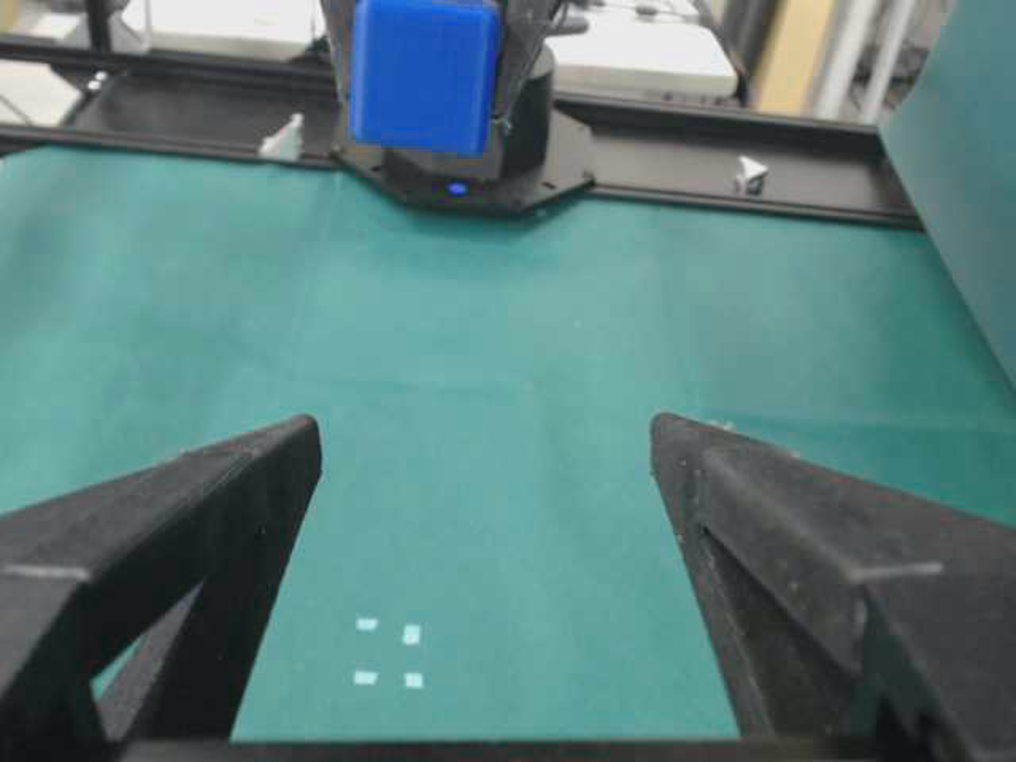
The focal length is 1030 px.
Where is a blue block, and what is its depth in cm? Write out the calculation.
Position in the image: (424, 54)
Edge pixels: (350, 72), (495, 78)
Size in the image = √((495 − 350)² + (78 − 72)²) = 145 px
Physical size ≈ 4.0 cm
Distance = focal length × physical size / size in the image = 1030 × 4.0 / 145 = 28.4 cm
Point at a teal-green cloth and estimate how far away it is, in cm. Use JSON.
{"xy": [484, 365], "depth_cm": 60.8}
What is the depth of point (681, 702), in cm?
45.9
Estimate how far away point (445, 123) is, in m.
0.289
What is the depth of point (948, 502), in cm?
56.6
